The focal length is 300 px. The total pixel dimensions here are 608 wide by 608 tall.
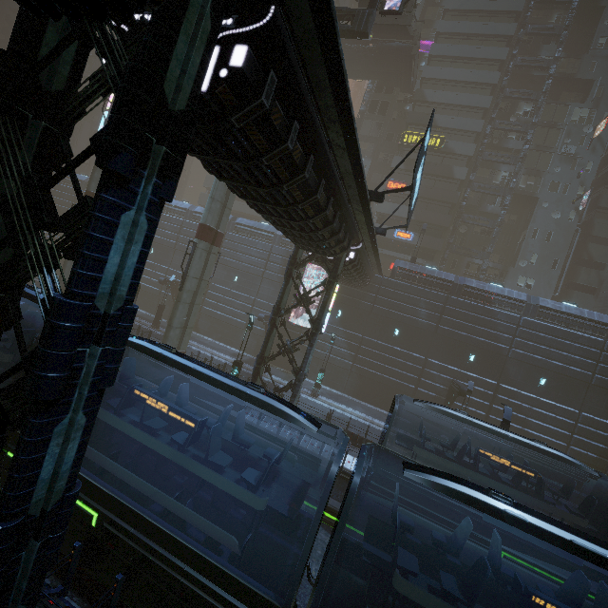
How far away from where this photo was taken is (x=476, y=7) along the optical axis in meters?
37.7

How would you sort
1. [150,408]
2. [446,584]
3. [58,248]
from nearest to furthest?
[58,248] → [446,584] → [150,408]

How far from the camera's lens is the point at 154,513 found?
7.16 metres

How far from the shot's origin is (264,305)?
1273 inches

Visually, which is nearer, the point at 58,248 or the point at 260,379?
the point at 58,248

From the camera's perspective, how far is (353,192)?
38.5 feet

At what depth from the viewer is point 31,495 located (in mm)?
4094

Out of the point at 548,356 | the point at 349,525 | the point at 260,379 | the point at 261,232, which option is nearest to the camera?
the point at 349,525

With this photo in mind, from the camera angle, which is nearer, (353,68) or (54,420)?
(54,420)

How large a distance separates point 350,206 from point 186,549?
473 inches

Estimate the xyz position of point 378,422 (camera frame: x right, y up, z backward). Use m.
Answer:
(6.01, -9.54, -24.52)

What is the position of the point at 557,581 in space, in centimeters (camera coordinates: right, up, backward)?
(822, -902, -987)

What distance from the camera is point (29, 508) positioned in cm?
412

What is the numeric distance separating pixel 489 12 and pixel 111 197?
5444 centimetres

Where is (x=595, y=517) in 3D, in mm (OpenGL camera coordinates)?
(10693, -7832, -11164)

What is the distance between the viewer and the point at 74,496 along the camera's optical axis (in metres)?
4.70

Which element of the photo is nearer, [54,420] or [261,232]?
[54,420]

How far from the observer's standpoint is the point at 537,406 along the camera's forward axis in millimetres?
24953

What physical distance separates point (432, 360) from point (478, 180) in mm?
26401

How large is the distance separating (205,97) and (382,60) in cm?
4315

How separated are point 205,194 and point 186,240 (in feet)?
56.3

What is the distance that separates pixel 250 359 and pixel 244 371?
4657mm

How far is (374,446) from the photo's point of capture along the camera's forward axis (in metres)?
18.2
